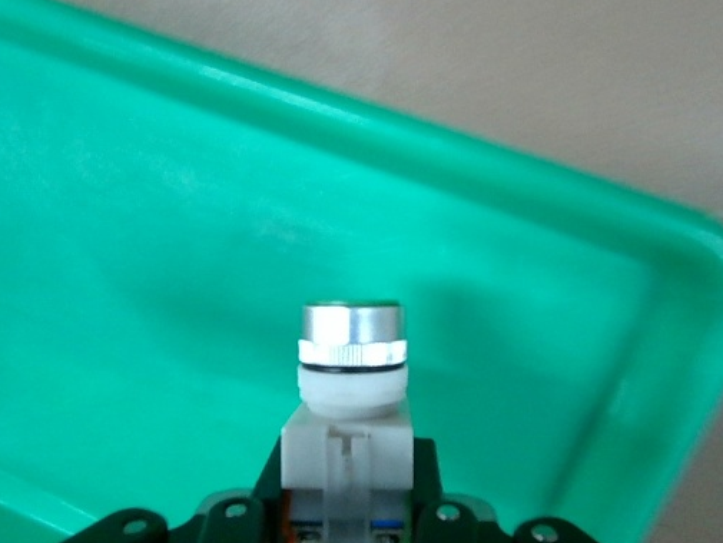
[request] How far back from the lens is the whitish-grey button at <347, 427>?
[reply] about 124 mm
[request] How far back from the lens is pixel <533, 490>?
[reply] about 203 mm
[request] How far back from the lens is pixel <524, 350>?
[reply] about 190 mm
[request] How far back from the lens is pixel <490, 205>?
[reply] about 181 mm
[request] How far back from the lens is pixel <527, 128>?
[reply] about 175 mm
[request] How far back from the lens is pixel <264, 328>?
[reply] about 213 mm
